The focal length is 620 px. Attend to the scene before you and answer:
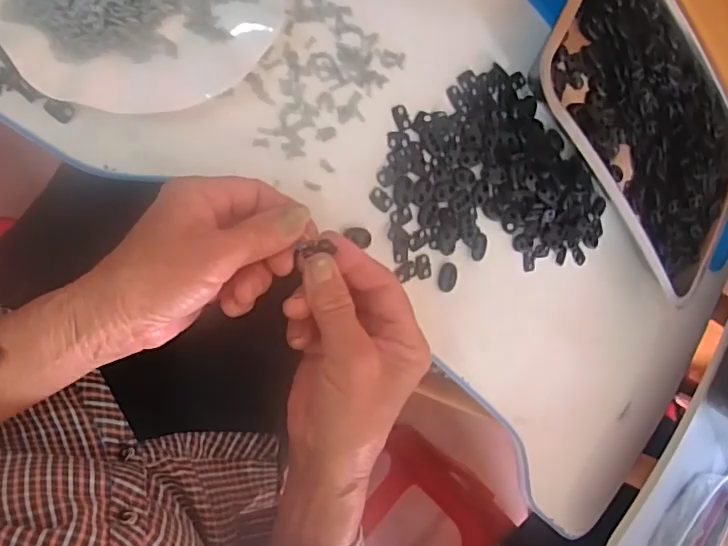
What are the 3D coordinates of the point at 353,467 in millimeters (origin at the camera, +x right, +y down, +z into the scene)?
(-2, 106, 333)

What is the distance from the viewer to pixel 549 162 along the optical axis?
1.683ft

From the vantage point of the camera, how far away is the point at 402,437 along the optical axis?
1.254m

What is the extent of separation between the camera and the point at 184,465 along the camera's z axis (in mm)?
402

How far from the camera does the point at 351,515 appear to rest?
35.1 centimetres

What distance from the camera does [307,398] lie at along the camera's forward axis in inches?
13.33

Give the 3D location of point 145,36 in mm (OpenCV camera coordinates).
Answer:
(-124, -150, 346)

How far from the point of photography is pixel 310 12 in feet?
1.323

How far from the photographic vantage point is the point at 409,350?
1.136 feet

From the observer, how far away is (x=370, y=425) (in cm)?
32.7

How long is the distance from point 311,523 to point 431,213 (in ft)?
0.797

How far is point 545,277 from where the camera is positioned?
54.7cm

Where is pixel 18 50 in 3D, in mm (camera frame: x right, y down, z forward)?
(-188, -136, 300)

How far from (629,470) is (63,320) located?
69.0 centimetres
